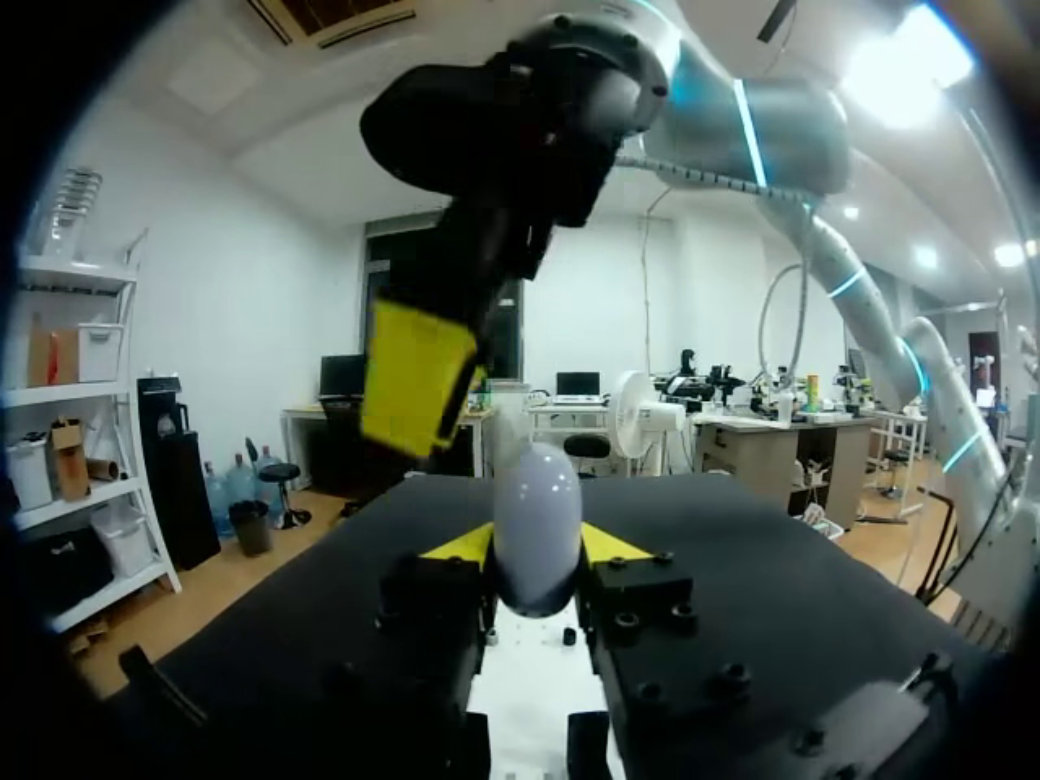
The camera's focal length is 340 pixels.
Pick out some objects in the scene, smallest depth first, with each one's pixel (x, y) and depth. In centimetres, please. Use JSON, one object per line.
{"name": "white fan", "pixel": [639, 423], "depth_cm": 119.5}
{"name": "black stool", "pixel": [280, 473], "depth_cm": 168.5}
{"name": "black stool", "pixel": [580, 447], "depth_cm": 199.0}
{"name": "computer monitor", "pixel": [340, 376], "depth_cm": 251.8}
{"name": "computer monitor", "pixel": [566, 382], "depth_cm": 256.5}

